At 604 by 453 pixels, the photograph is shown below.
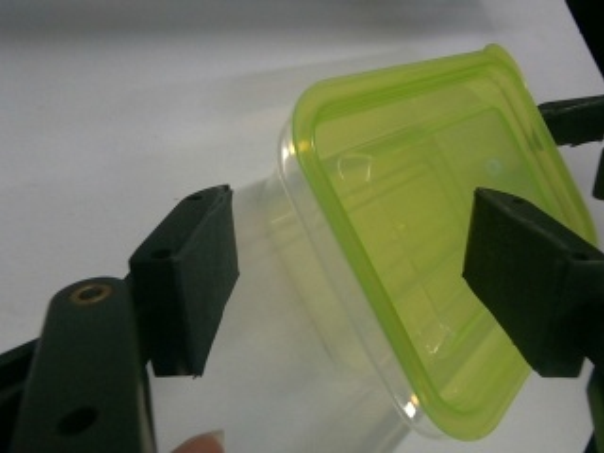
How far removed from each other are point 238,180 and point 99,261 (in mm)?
54

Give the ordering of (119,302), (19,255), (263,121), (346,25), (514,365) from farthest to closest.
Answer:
(346,25) > (263,121) > (514,365) > (19,255) > (119,302)

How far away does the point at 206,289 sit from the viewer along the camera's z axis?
0.086 m

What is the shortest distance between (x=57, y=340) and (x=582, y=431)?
275 millimetres

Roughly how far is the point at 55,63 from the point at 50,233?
0.053m

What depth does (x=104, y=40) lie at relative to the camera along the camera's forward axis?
0.138 meters

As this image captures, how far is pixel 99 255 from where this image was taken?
0.388ft

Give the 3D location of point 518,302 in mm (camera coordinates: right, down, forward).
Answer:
(46, 16, 85)

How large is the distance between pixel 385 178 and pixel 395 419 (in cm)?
10.1

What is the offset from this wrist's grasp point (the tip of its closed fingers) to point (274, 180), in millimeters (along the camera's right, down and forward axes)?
(-21, -13, 52)

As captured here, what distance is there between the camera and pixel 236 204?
0.147m

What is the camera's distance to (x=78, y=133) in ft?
0.410

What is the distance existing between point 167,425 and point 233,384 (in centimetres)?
2.2

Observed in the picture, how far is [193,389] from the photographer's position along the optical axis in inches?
4.78

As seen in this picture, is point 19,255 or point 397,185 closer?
point 19,255

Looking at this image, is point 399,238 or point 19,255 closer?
point 19,255

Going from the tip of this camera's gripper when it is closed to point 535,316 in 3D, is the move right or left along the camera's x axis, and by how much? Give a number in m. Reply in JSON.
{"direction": "right", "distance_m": 0.036}

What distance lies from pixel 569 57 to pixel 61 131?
1.512 feet

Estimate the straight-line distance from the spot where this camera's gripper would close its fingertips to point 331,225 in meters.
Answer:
0.005

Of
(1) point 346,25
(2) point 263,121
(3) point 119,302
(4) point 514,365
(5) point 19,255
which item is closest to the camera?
(3) point 119,302

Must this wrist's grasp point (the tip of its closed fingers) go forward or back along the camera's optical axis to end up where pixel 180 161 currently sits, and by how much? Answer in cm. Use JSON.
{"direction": "forward", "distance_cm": 3.3}

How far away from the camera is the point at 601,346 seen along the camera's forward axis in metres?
0.070

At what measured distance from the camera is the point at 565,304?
7.3cm

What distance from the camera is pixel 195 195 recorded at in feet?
0.326

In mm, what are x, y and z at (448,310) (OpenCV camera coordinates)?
(67, 39, 185)

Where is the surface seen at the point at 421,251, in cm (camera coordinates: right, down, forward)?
(5.6, 1.2, 18.7)
